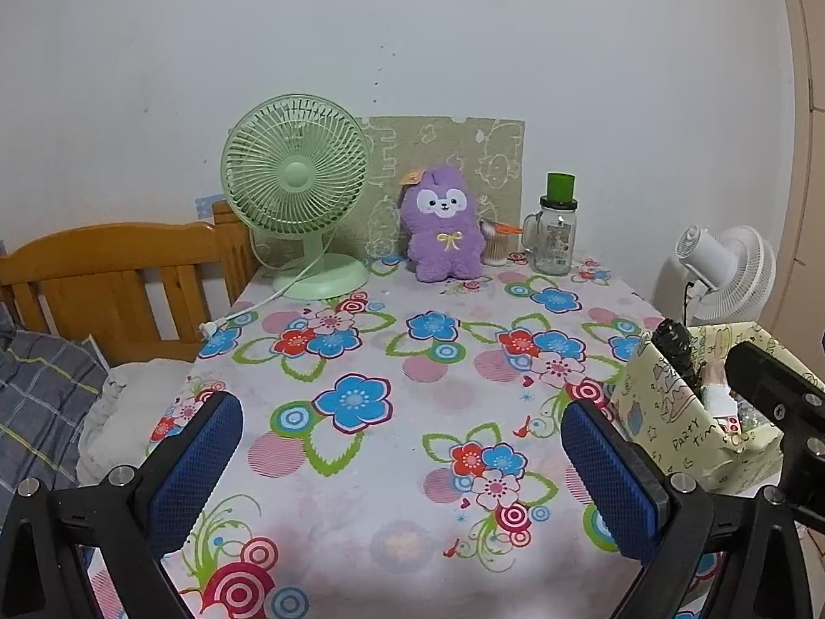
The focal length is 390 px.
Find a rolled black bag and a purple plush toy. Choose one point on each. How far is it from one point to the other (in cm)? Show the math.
Rolled black bag: pixel (674, 345), depth: about 27.1 cm
Purple plush toy: pixel (444, 226), depth: about 65.8 cm
Offset in the image plane: about 22.3 cm
Depth offset = 65.8 - 27.1 = 38.7 cm
Total distance = sqrt(offset in the image plane^2 + depth offset^2) = sqrt(22.3^2 + 38.7^2) = 44.7 cm
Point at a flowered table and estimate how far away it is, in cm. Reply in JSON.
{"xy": [396, 449], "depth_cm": 33.2}
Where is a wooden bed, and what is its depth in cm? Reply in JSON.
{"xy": [114, 280], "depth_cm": 72.3}
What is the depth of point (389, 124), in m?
0.694
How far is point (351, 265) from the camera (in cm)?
69.6
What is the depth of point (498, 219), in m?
0.787
